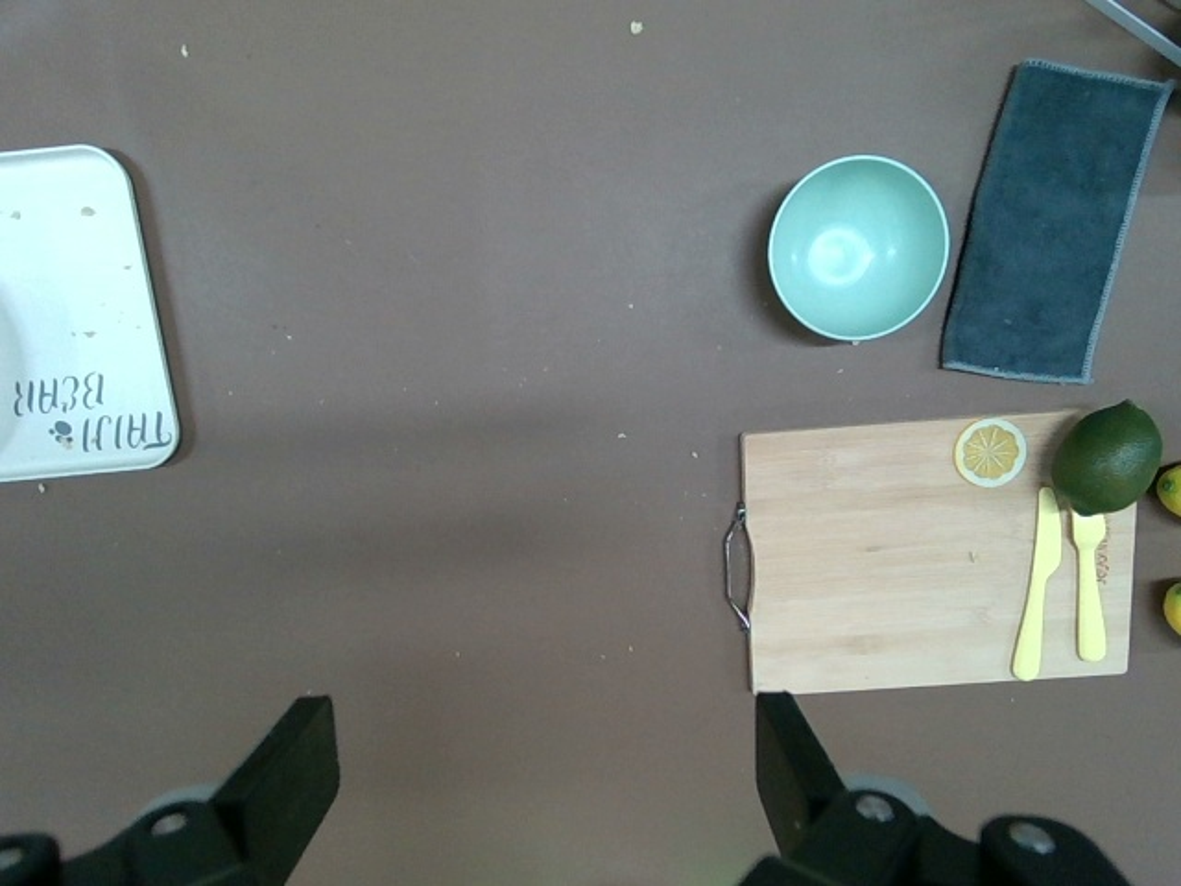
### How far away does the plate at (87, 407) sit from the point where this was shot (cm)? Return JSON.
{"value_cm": 60.9}

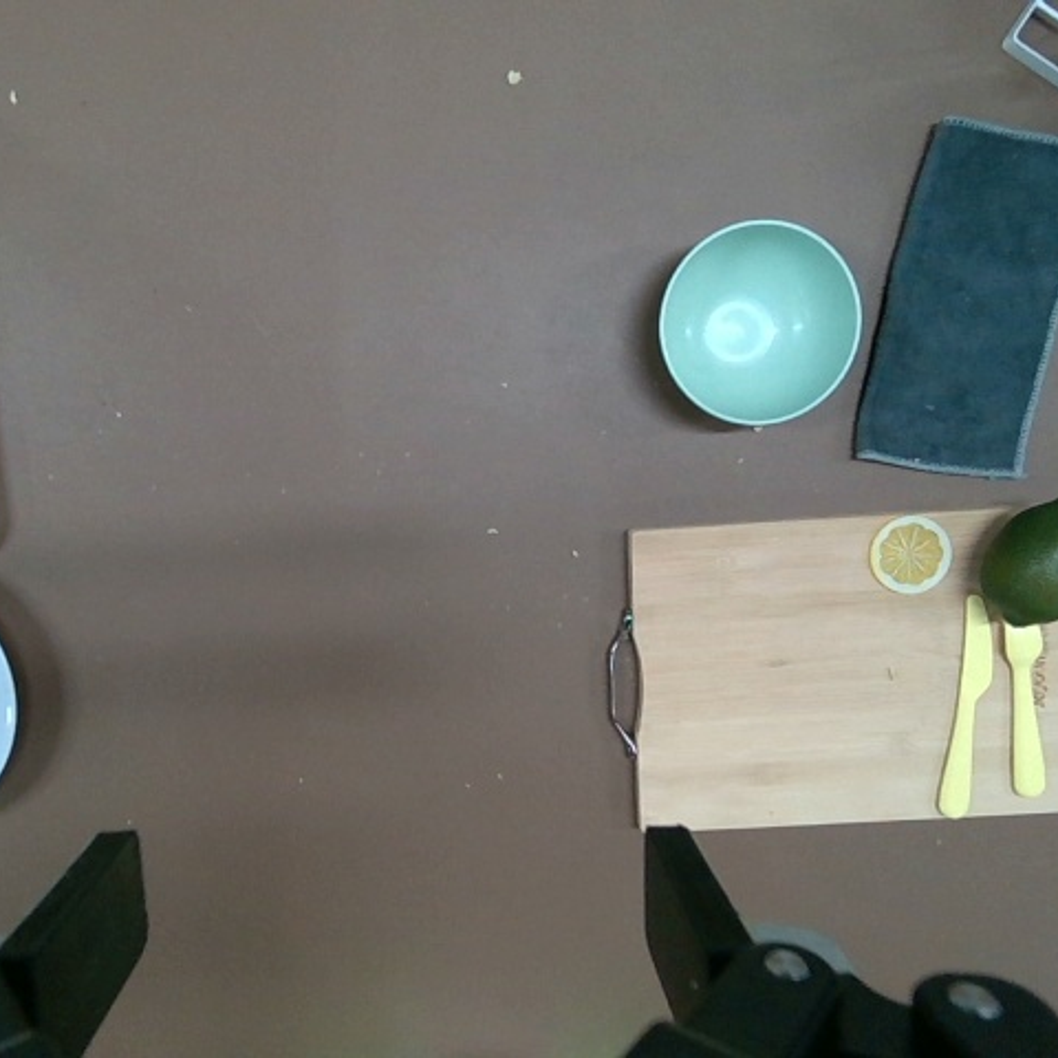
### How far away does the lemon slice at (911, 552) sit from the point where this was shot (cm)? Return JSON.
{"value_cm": 61.9}

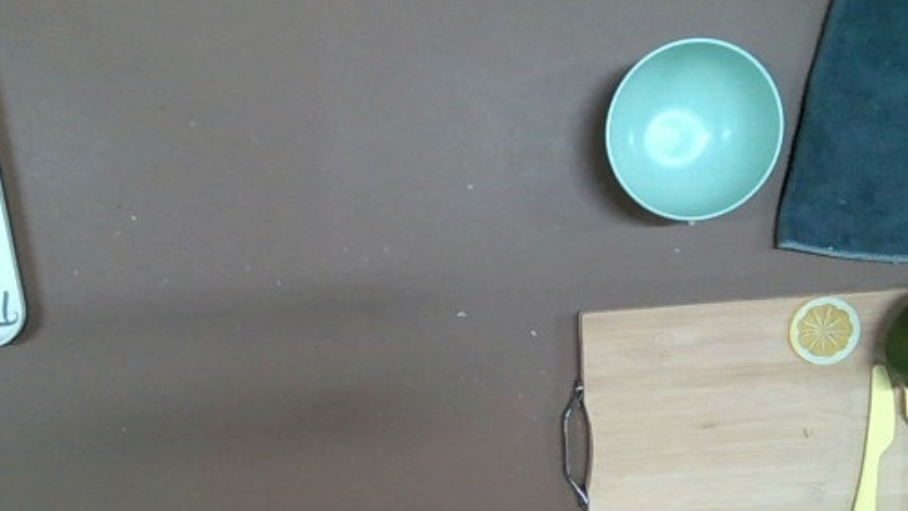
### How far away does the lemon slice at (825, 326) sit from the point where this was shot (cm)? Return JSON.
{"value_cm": 58.8}

